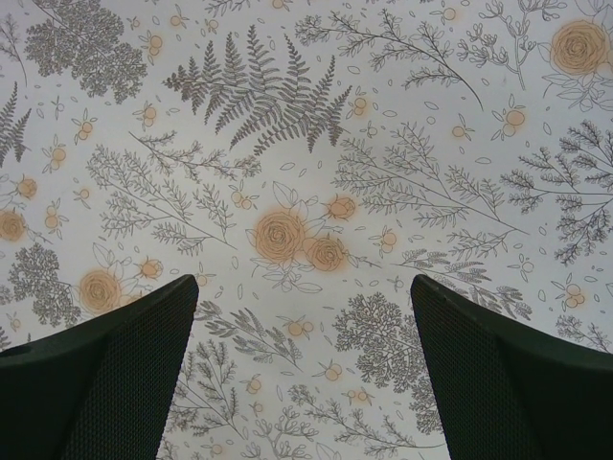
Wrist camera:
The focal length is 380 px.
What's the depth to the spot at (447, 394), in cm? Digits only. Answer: 11.1
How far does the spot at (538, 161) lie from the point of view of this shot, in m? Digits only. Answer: 0.281
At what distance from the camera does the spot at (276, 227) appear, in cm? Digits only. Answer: 31.0
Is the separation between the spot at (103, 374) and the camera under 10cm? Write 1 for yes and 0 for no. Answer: 1
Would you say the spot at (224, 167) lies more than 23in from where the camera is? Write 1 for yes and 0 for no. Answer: 0
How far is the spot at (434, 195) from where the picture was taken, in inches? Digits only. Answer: 11.5
